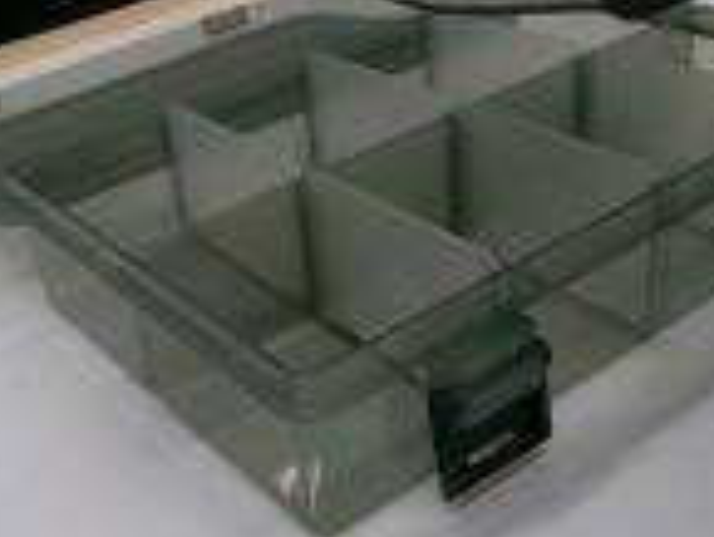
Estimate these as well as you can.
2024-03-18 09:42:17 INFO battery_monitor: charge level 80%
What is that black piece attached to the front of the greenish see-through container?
It looks like a latch for fastening the lid shut.
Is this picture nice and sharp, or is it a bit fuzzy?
It is a bit fuzzy, with soft edges throughout.
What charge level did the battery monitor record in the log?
The battery monitor recorded a charge level of 80%.
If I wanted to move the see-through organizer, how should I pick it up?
Hold both sides and keep it level.
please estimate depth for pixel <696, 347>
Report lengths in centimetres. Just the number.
25.1
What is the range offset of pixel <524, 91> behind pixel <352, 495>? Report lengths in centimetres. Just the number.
8.3
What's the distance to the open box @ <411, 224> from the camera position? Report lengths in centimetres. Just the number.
22.7
